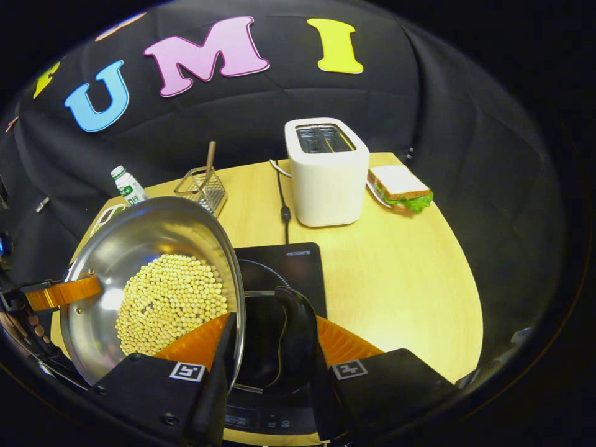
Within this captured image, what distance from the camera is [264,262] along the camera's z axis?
11.32 inches

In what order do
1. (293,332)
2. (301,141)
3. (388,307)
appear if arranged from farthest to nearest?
(301,141) → (388,307) → (293,332)

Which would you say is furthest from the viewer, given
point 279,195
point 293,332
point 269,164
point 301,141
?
point 269,164

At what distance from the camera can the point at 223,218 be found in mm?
433

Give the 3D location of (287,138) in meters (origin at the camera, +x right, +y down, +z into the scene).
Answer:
(-0.014, -0.172, 0.328)

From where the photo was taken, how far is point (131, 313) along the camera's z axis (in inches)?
5.98

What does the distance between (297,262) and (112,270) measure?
0.269 meters

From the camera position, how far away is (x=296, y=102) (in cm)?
54.9

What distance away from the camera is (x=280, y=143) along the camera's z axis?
0.666m

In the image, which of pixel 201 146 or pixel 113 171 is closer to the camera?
pixel 113 171

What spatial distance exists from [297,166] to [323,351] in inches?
10.30

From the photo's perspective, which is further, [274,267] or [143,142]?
[143,142]

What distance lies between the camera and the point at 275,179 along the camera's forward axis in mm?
523

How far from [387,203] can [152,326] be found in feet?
1.468

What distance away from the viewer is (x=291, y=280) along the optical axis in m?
0.263

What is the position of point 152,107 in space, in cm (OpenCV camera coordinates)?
(-46.7, -46.6, 42.6)

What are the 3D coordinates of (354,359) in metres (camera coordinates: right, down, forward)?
(0.030, 0.071, 0.071)

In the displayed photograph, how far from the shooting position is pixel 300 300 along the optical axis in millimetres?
129

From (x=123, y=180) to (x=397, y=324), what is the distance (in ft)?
2.166

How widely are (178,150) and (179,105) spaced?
0.207m

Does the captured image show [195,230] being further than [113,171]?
No

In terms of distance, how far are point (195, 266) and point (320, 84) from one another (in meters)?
0.679

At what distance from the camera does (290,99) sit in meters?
0.537
